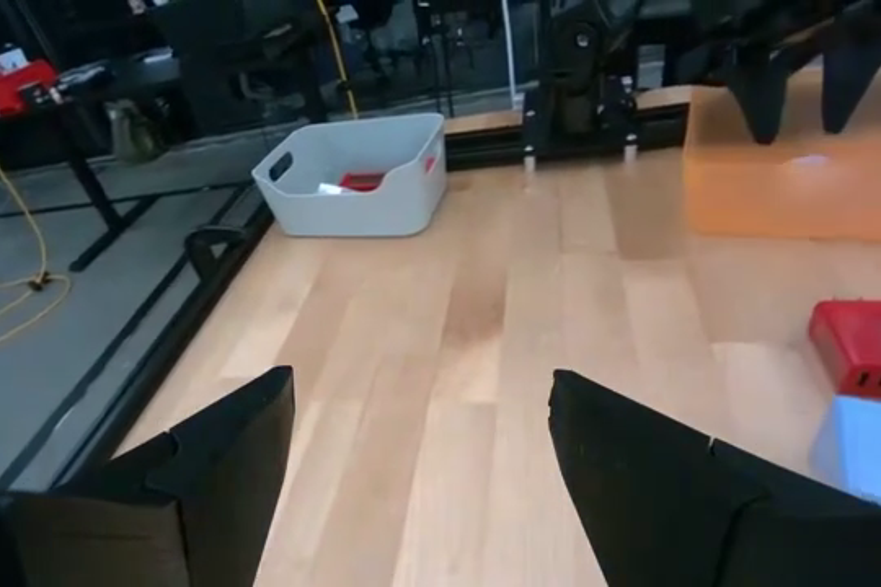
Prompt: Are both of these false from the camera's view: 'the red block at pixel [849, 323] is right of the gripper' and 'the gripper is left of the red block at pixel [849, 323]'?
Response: no

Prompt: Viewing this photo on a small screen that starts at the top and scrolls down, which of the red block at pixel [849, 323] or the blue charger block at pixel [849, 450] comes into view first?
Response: the red block

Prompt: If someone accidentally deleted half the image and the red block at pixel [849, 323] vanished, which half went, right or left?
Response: right

